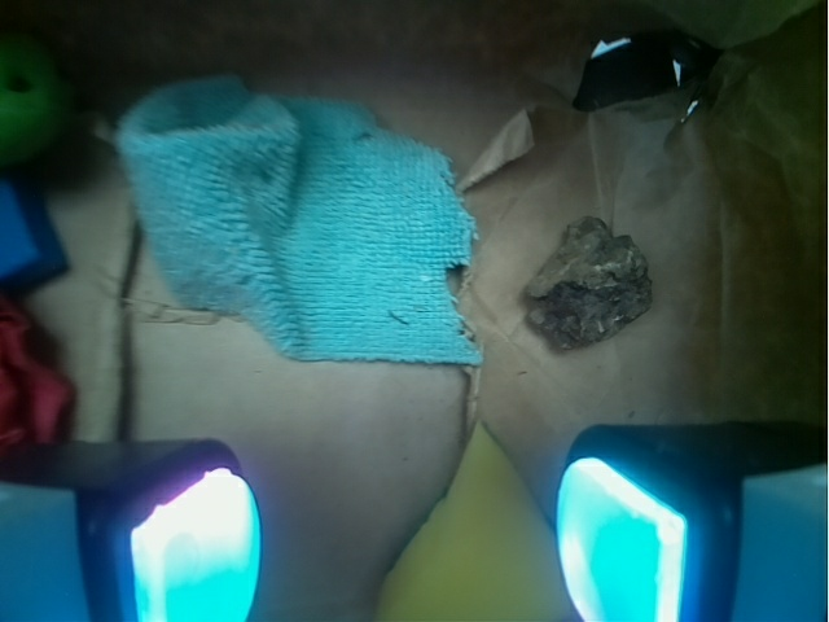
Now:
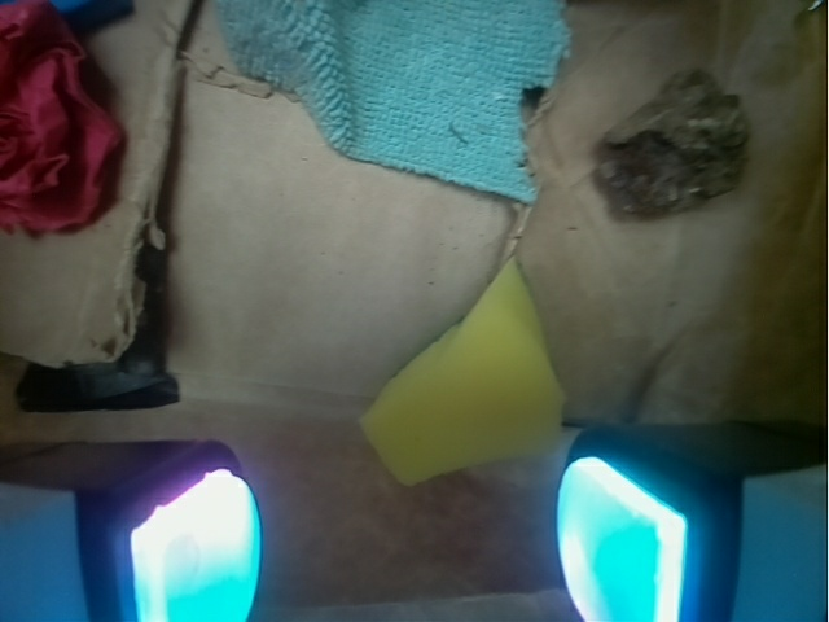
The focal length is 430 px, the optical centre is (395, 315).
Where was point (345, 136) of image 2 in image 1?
[295, 344]
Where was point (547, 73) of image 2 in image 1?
[463, 253]
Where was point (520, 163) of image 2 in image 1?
[460, 331]
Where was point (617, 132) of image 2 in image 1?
[536, 286]
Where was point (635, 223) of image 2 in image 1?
[574, 353]
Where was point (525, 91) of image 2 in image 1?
[448, 270]
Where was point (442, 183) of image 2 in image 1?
[394, 363]
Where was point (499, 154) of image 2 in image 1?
[439, 327]
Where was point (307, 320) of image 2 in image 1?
[291, 530]
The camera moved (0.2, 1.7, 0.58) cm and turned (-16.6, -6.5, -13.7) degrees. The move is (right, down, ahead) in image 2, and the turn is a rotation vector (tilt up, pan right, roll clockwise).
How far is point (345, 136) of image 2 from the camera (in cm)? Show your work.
Match in image 1: (295, 344)
Lens distortion: small
Corrected for the turn = (295, 344) rotated by (16.6, 6.5, 13.7) degrees = (354, 200)
Disparity in y = 200 - 136 = 64 px
Pixels from centre = 200 - 315 = -115 px
Depth = (focal length · move down - pixels from centre · move ahead) / disparity = (430 · 1.7 - (-115) · 0.58) / 64 = (731 - (-66.7)) / 64 = 797.7 / 64 = 12.5 cm
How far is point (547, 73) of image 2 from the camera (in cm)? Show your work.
Match in image 1: (463, 253)
Lens distortion: too large to triangulate
Depth by eye ≈ 10.7 cm
